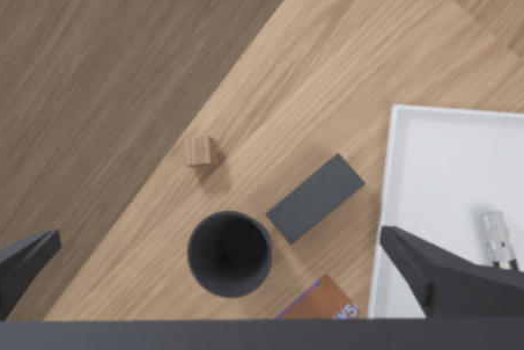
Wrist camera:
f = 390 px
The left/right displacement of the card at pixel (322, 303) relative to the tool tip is 9.4 centimetres to the right.
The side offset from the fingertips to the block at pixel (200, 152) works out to 3.7 centimetres to the left.
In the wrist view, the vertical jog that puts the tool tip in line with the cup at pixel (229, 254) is 16.9 centimetres down.
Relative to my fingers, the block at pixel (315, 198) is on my right.
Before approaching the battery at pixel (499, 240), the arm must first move 25.2 centimetres to the right and 12.2 centimetres down.
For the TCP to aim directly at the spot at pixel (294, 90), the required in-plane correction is 6.6 centimetres to the right and 0.5 centimetres up.
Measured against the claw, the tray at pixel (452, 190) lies right.
